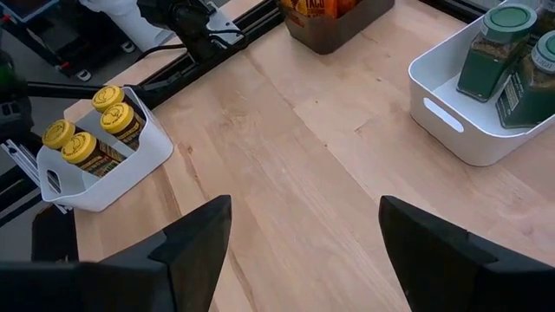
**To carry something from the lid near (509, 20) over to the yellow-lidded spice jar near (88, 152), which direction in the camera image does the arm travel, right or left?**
left

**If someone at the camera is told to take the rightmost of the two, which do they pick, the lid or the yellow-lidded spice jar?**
the lid

